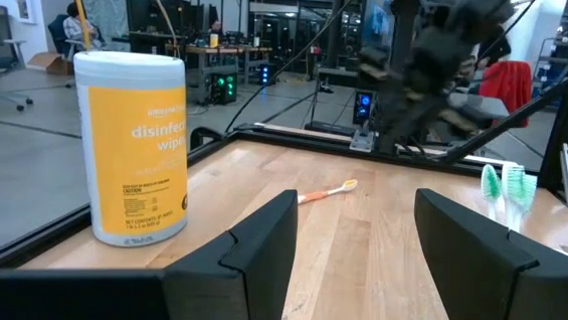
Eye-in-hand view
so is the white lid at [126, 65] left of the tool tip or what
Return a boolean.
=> true
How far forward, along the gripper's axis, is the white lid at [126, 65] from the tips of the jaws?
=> 8.9 in
